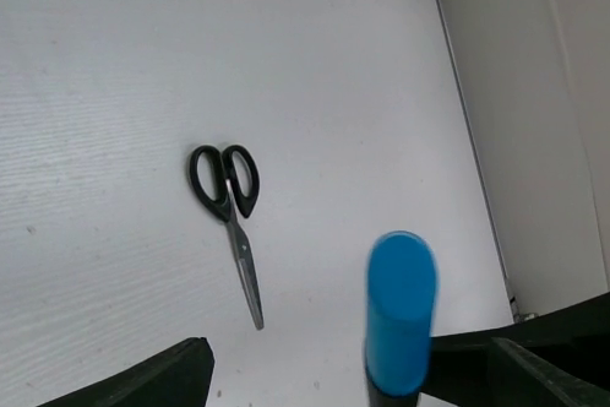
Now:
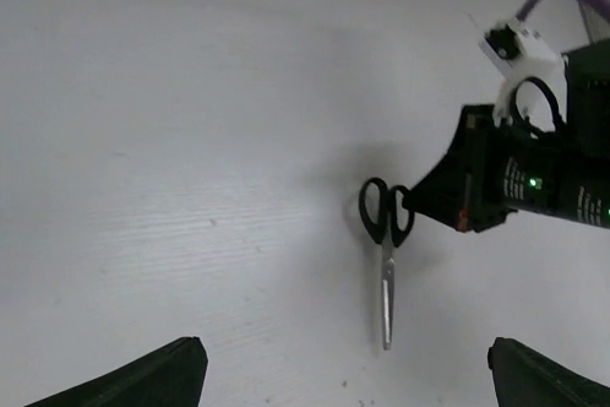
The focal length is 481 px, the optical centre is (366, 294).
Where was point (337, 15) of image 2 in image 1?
out of view
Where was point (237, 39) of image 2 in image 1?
out of view
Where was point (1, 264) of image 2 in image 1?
out of view
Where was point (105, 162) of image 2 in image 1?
out of view
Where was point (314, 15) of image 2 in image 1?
out of view
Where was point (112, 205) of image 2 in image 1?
out of view
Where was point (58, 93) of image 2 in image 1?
out of view
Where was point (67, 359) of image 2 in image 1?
out of view
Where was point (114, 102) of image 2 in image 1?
out of view
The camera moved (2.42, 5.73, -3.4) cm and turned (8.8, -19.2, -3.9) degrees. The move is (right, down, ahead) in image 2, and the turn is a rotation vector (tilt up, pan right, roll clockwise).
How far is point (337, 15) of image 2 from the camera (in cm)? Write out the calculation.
Match in image 1: out of view, so can't triangulate
Depth by eye ≈ 47.8 cm
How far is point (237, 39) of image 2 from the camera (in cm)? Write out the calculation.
Match in image 1: out of view, so can't triangulate
Depth by eye ≈ 41.5 cm
